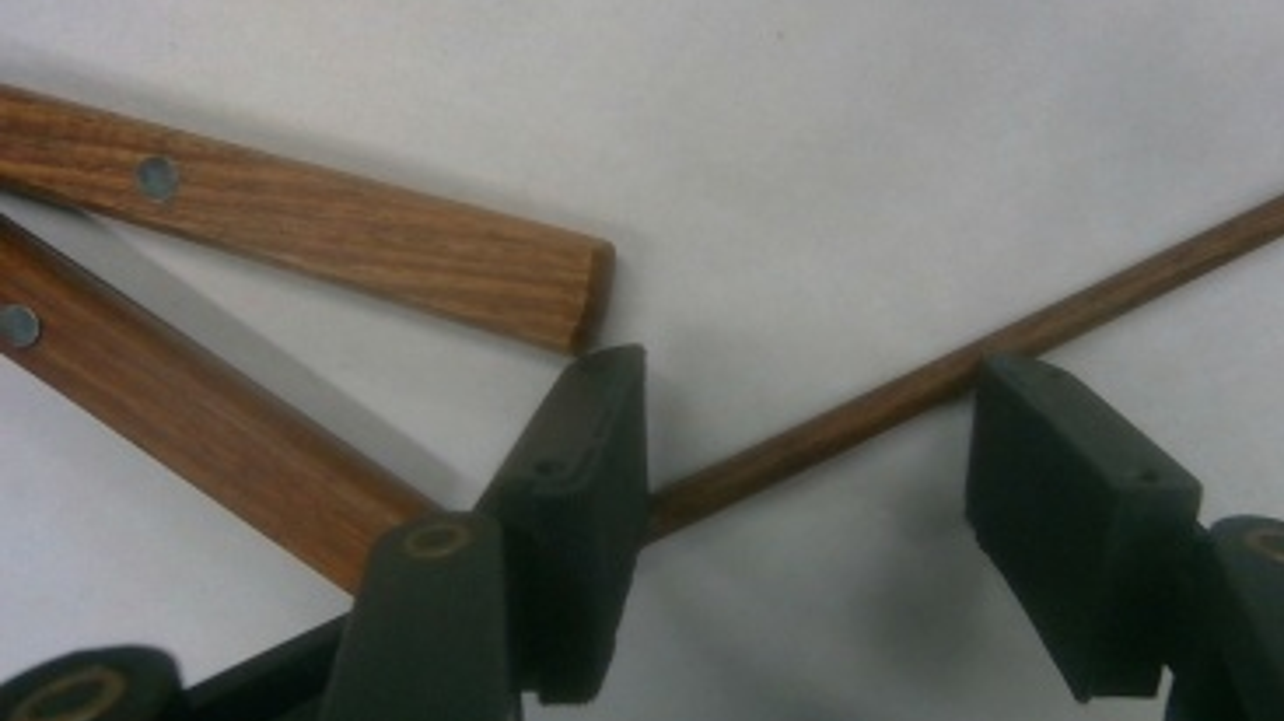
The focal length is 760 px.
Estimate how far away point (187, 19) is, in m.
0.112
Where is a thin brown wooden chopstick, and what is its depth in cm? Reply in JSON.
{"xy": [774, 460], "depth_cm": 10.9}
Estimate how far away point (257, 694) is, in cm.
6.1
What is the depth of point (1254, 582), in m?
0.060
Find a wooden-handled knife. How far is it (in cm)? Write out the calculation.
Pixel: (509, 274)
Opposite edges: (282, 264), (310, 167)
Apparent size = sqrt((310 - 282)^2 + (264 - 167)^2) = 101 px
Actual size ≈ 1.4 cm
Distance = focal length * actual size / apparent size = 760 * 1.4 / 101 = 10.5 cm
